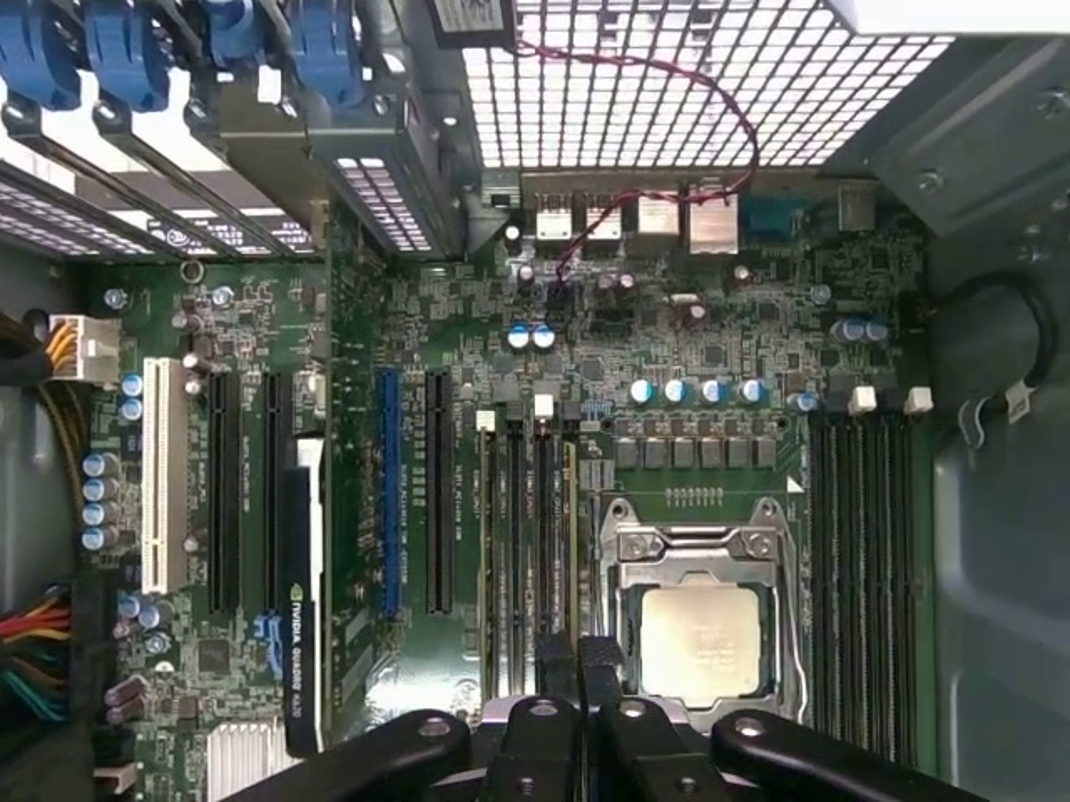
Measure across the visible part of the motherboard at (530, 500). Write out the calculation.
Physical size ≈ 31.0 cm
Edge pixels: (93, 513), (922, 489)
Size in the image = √((922 − 93)² + (513 − 489)²) = 829 px
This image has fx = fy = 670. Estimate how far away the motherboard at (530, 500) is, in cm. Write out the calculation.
Depth = focal length × physical size / size in the image = 670 × 31.0 / 829 = 25.1 cm
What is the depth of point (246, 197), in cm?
18.9
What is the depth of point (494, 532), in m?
0.247
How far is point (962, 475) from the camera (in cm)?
24.0
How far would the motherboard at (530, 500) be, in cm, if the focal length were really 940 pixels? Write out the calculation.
Depth = focal length × physical size / size in the image = 940 × 31.0 / 829 = 35.2 cm
